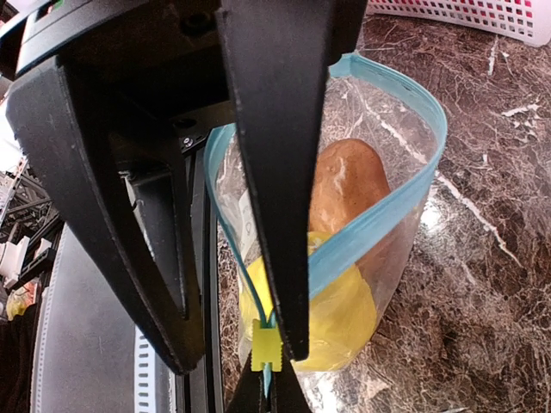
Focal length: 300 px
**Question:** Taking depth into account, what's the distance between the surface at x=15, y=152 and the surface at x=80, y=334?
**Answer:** 414.5 cm

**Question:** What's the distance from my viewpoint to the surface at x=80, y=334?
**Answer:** 36.3 cm

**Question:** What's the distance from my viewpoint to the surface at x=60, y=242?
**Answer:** 57.9 cm

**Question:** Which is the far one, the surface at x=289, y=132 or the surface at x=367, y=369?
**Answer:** The surface at x=367, y=369

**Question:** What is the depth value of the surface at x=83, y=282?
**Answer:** 42.2 cm

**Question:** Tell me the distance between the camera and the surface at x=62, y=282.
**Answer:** 47.8 cm

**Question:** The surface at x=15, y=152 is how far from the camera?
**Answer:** 293.5 cm

